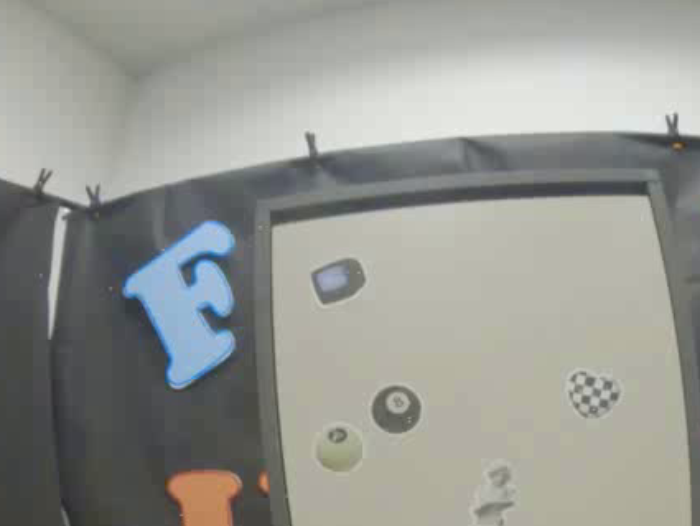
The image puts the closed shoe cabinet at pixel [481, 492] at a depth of 39.4 centimeters.
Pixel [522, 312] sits 44.7 centimeters from the camera.
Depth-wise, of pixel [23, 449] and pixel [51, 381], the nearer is pixel [23, 449].
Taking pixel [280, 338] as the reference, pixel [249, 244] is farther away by 68.9 centimeters.
